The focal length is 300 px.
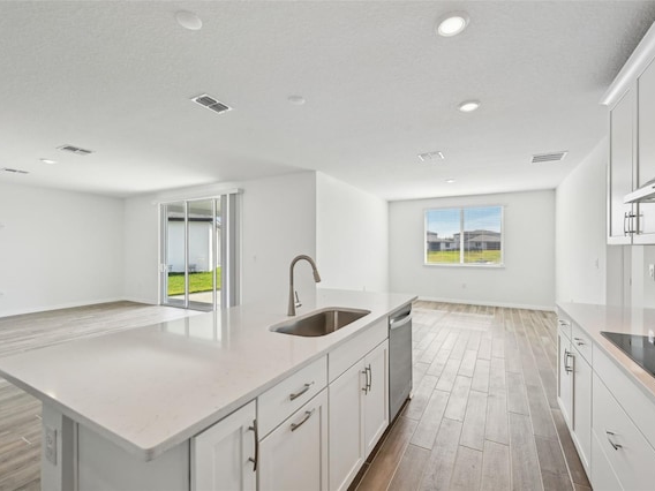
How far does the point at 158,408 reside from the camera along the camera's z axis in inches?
33.5

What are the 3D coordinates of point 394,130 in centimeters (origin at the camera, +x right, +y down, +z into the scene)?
(74, -124, 322)

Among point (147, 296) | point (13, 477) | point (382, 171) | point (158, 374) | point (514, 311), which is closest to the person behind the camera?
point (158, 374)

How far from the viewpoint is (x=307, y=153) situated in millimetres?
4112

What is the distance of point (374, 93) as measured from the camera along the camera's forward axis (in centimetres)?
245

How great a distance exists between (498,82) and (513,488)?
268 cm

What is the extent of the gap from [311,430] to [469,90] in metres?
2.60

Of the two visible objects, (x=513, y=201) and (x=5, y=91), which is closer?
(x=5, y=91)

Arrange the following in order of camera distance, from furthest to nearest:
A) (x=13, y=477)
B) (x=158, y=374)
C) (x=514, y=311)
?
(x=514, y=311), (x=13, y=477), (x=158, y=374)

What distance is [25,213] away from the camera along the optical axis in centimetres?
653

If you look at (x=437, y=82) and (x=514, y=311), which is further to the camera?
(x=514, y=311)

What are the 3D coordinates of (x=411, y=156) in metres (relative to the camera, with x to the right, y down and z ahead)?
(1.17, -1.24, 4.10)

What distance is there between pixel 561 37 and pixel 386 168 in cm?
311

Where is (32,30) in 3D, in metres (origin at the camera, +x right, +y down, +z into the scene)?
(-1.74, -1.28, 1.85)

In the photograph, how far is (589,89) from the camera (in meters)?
2.28

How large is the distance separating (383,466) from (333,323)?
932 mm

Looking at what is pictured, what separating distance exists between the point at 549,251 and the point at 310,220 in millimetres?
5173

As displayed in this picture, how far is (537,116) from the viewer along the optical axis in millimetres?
2798

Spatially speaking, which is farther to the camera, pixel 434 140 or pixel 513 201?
pixel 513 201

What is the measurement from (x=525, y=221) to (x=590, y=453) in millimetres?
5955

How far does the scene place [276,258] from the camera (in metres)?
5.51

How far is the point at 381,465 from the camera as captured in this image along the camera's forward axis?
1.85 metres

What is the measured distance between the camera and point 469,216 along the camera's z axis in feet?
23.2
